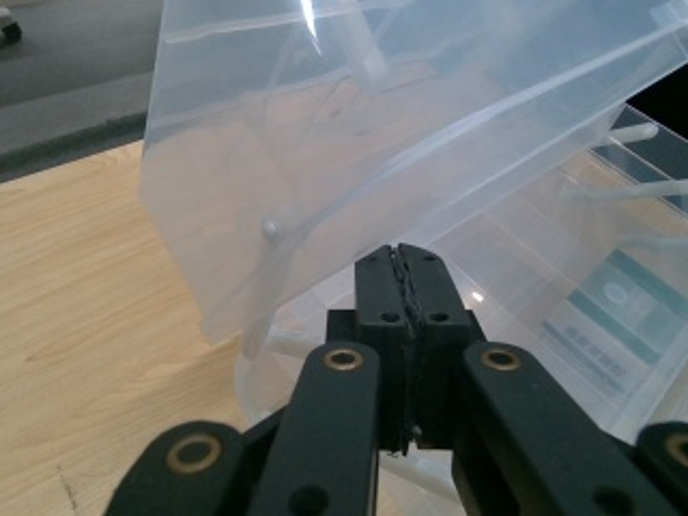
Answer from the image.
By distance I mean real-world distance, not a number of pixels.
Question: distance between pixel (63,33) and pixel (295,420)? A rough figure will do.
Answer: 76 in

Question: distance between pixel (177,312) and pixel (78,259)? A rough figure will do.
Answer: 4 in

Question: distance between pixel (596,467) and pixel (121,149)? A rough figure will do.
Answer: 19 in

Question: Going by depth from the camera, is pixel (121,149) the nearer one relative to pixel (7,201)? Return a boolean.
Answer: false

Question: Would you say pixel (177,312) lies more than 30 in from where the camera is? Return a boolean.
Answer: false

